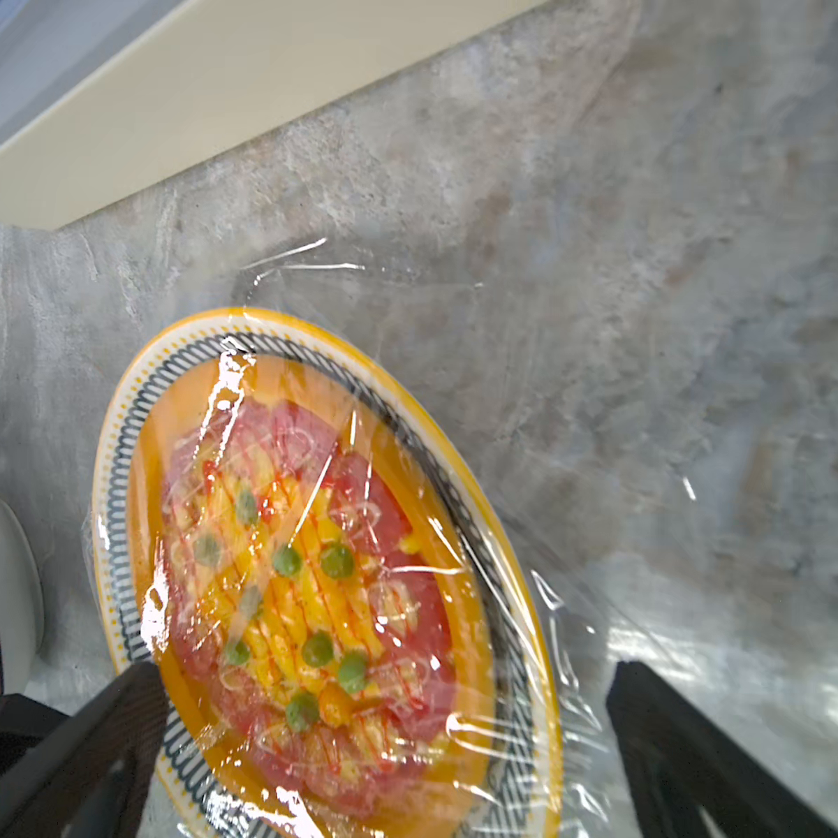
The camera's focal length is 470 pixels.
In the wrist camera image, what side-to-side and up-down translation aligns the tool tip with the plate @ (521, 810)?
You'd go 0.032 m right and 0.052 m down.

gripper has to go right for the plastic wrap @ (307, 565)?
nope

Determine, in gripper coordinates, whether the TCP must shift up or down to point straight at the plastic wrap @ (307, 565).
The gripper should go down.

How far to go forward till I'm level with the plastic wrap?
Around 0.055 m to go.

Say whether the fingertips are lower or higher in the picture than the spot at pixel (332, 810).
In the picture, the fingertips appear higher than the spot at pixel (332, 810).

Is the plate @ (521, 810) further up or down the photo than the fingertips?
The plate @ (521, 810) is further down in the photo.

